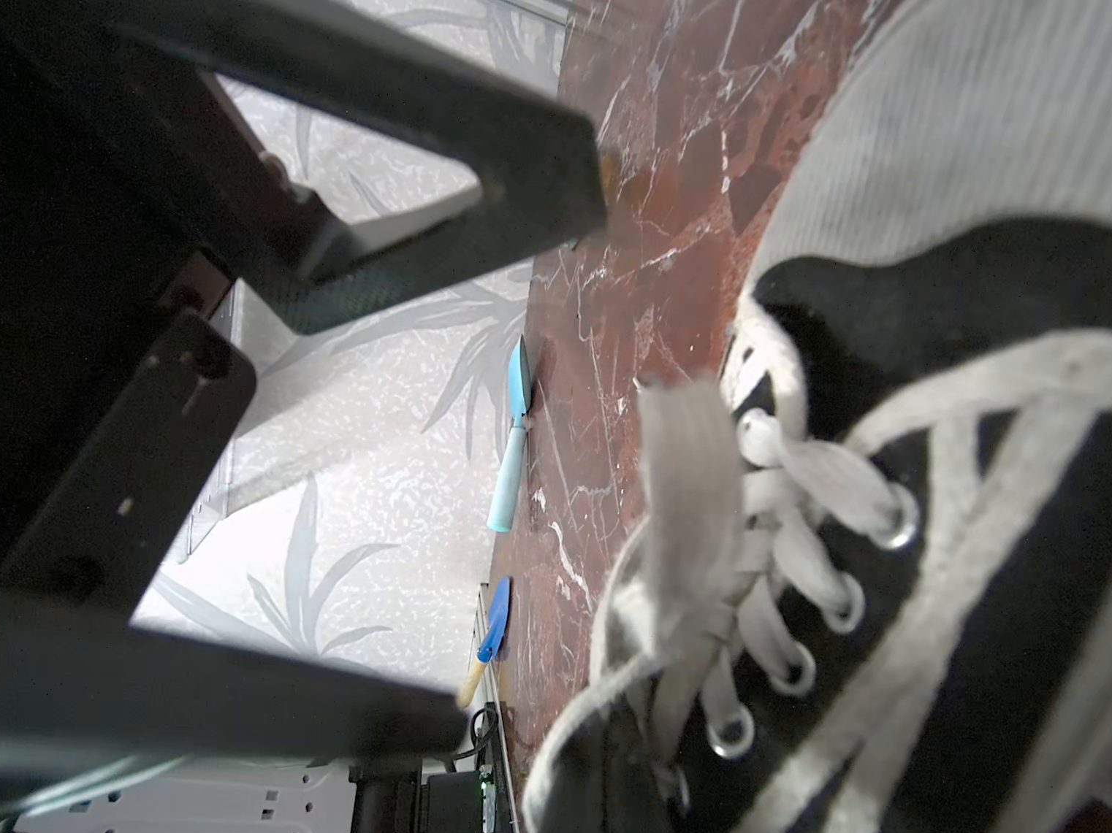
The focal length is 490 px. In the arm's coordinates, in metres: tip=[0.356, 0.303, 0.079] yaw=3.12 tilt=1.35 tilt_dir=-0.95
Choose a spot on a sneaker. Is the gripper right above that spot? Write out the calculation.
Sneaker: at (972, 555)
Where the gripper would land: (746, 717)
Gap right in the picture ≈ 0.063 m
Gap up in the picture ≈ 0.018 m
Picture right, in the arm's axes = (cos(yaw), sin(yaw)) = (cos(3.12), sin(3.12)) = (-1.000, 0.022)
Picture up, in the arm's axes = (-sin(yaw), cos(yaw)) = (-0.022, -1.000)
Move = gap right × picture right + gap up × picture up = 0.063 × (-1.000, 0.022) + 0.018 × (-0.022, -1.000) = (-0.063, -0.017) m
New position = tip + move = (0.356, 0.303) + (-0.063, -0.017) = (0.293, 0.286) m
Length of the move = √((-0.063)² + (-0.017)²) = 0.065 m
Lined up (within 0.02 m)? 0.065 ≥ 0.02, so no
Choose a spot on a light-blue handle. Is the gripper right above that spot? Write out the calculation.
Light-blue handle: at (509, 476)
Where the gripper would land: (746, 717)
Gap right in the picture ≈ -0.381 m
Gap up in the picture ≈ 0.189 m
Picture right, in the arm's axes = (cos(yaw), sin(yaw)) = (cos(3.12), sin(3.12)) = (-1.000, 0.022)
Picture up, in the arm's axes = (-sin(yaw), cos(yaw)) = (-0.022, -1.000)
Move = gap right × picture right + gap up × picture up = -0.381 × (-1.000, 0.022) + 0.189 × (-0.022, -1.000) = (0.377, -0.197) m
New position = tip + move = (0.356, 0.303) + (0.377, -0.197) = (0.733, 0.106) m
Length of the move = √(0.377² + (-0.197)²) = 0.425 m
Lined up (within 0.02 m)? 0.425 ≥ 0.02, so no
